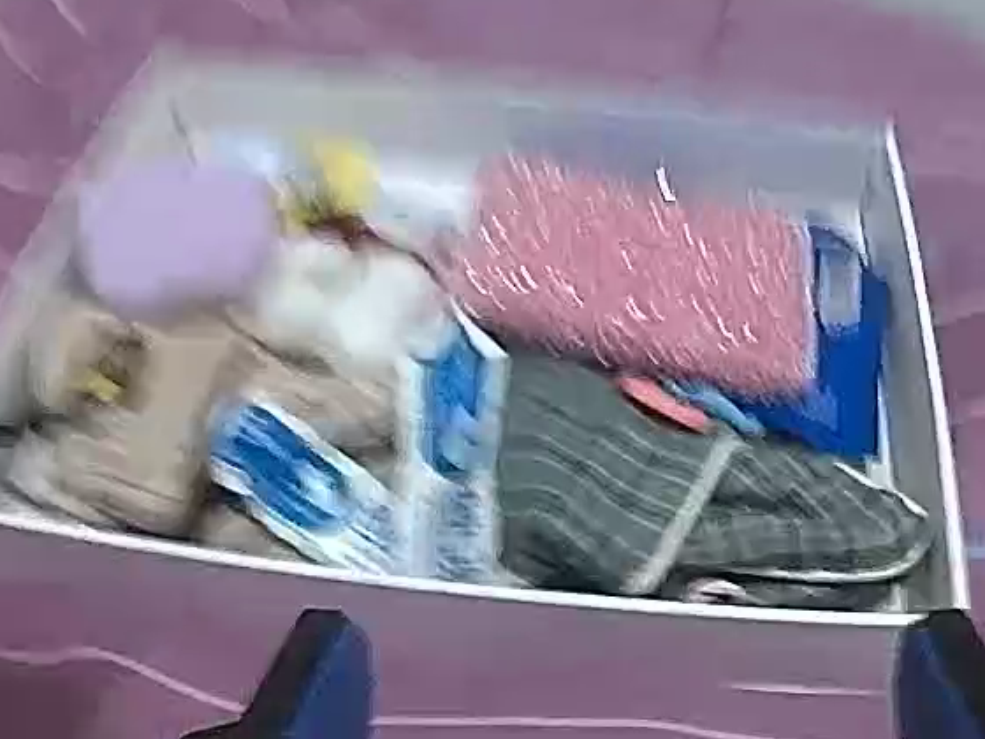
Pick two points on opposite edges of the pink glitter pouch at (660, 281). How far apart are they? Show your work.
Actual size ≈ 10.0 cm
Edges: (462, 239), (811, 314)
Apparent size = √((811 − 462)² + (314 − 239)²) = 357 px
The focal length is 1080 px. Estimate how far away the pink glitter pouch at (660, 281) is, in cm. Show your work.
Depth = focal length × actual size ÷ apparent size = 1080 × 10.0 ÷ 357 = 30.3 cm
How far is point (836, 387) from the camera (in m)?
0.289
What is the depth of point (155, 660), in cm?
22.2
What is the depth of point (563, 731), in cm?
21.5
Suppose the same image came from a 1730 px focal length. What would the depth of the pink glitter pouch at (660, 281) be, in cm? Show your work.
Depth = focal length × actual size ÷ apparent size = 1730 × 10.0 ÷ 357 = 48.5 cm
